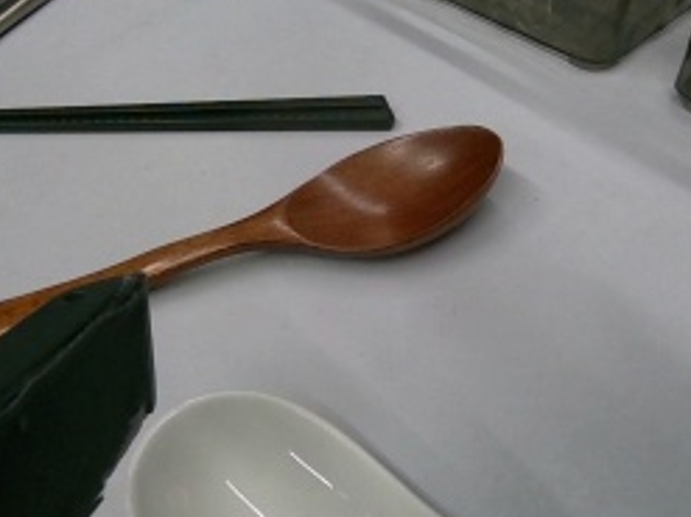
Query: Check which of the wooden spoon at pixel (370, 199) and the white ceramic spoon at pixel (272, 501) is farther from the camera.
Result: wooden spoon
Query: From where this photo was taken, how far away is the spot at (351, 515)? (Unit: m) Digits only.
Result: 0.123
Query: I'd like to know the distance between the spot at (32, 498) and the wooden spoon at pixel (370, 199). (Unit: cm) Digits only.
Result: 12.5
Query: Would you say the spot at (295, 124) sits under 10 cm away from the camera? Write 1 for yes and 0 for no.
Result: 0
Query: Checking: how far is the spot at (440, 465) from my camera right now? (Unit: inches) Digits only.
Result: 5.4
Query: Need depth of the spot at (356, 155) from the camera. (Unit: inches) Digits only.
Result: 7.3
